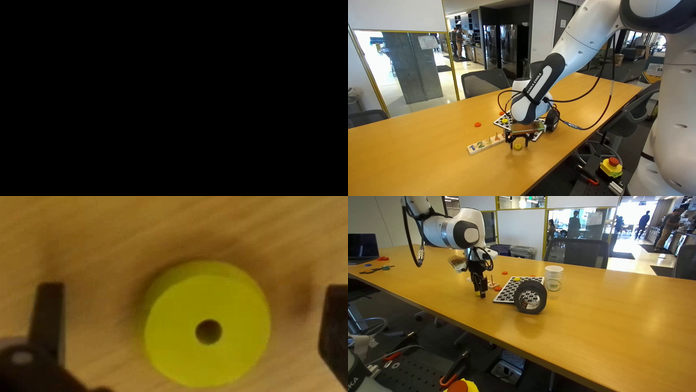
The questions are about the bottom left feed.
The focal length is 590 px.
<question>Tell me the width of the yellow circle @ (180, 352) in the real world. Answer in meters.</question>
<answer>0.035 metres</answer>
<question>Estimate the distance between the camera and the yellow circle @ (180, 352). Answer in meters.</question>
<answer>0.159 metres</answer>
